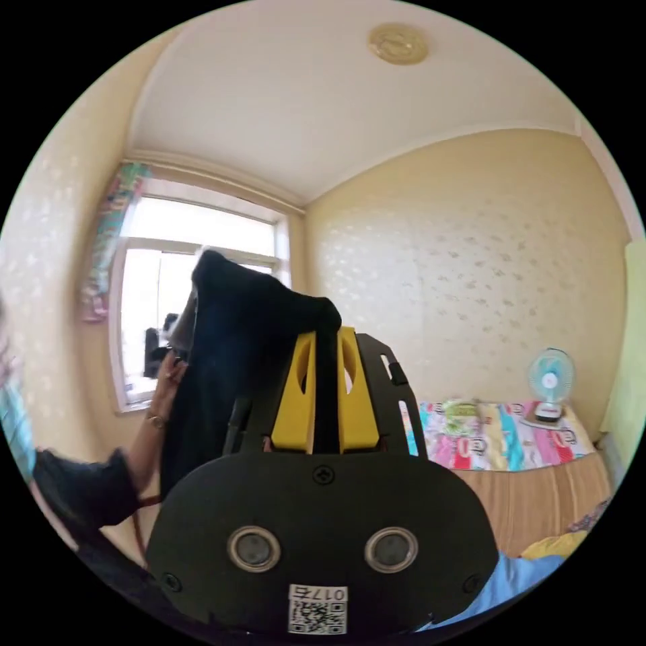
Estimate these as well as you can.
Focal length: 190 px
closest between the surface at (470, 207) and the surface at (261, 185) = The surface at (470, 207)
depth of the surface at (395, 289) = 175 centimeters
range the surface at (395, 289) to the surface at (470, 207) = 109 centimeters
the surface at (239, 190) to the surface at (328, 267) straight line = 143 centimeters
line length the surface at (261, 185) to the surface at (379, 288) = 191 centimeters
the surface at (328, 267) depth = 227 centimeters
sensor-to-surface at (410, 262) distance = 163 centimeters
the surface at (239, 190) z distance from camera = 169 centimeters
